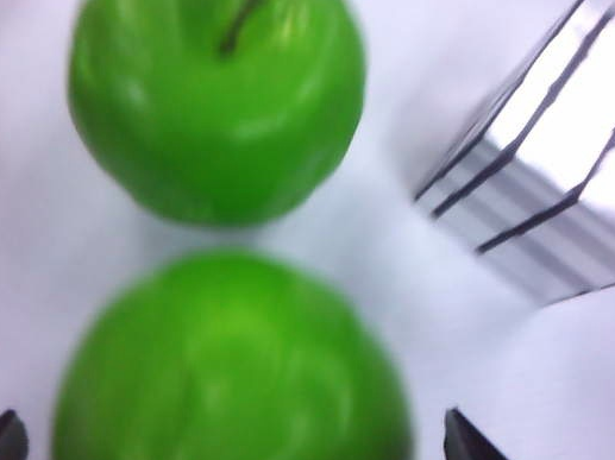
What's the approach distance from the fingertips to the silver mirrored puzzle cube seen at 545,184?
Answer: Around 6.0 centimetres.
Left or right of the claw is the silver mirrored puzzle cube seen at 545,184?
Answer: Right.
